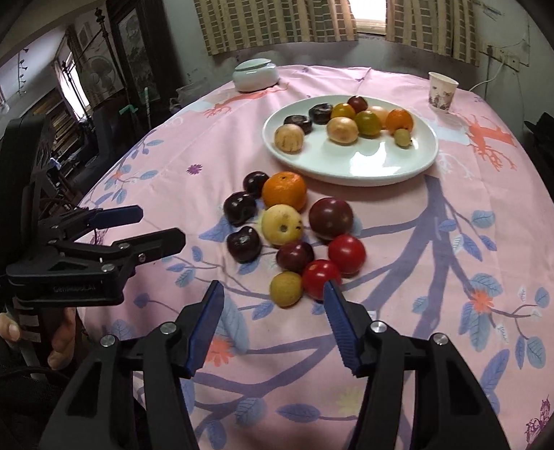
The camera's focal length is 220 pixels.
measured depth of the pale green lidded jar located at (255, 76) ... 522 mm
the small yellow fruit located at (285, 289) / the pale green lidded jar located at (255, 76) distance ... 596 mm
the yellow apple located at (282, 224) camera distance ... 190 mm
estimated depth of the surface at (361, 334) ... 70 mm
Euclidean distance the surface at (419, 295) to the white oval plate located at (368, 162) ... 177 mm
